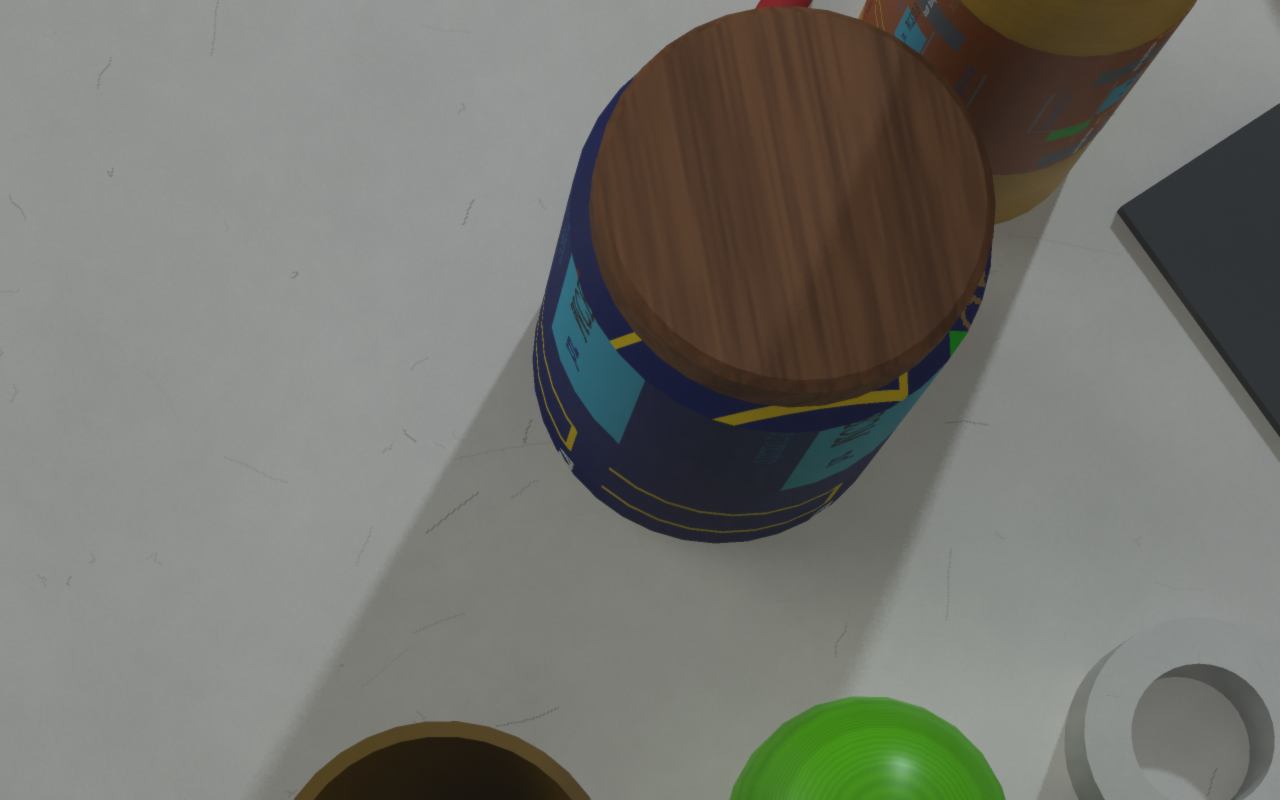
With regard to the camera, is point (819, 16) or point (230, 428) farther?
point (230, 428)

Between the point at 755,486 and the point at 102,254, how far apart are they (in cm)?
16.6

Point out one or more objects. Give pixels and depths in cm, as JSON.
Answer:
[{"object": "jar", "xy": [759, 271], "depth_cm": 57.6}]

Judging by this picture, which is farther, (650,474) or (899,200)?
(650,474)

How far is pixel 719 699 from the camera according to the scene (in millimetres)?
691

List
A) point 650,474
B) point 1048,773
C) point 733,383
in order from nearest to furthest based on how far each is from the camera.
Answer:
point 733,383 < point 650,474 < point 1048,773

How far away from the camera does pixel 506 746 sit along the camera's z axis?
1.958 feet

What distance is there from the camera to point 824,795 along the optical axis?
24.95 inches

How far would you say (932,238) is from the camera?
581 mm

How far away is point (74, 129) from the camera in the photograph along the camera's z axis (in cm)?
70.7

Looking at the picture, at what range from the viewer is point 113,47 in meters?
0.713

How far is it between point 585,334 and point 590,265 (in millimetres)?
20

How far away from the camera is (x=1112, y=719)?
0.679m

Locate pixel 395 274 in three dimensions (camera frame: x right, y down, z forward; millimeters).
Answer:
(-55, -28, 707)

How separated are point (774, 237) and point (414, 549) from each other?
0.151 m

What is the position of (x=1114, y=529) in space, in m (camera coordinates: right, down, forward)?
(0.108, 0.029, 0.709)

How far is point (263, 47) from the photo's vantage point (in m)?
0.716

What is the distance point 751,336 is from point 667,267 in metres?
0.020
